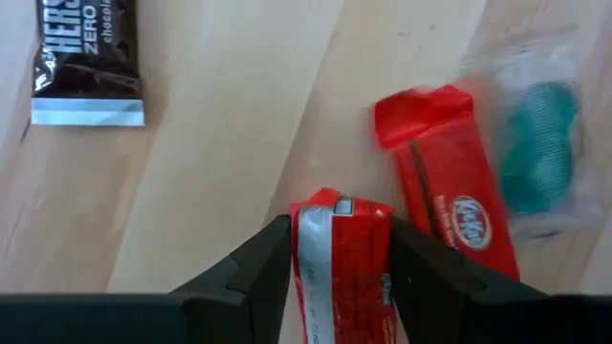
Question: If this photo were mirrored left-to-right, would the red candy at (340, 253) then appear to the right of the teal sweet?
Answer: Yes

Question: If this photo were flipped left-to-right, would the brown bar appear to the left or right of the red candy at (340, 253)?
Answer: Right

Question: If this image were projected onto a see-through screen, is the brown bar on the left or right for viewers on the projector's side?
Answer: Left

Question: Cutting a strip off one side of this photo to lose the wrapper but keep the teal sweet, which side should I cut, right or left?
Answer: Left

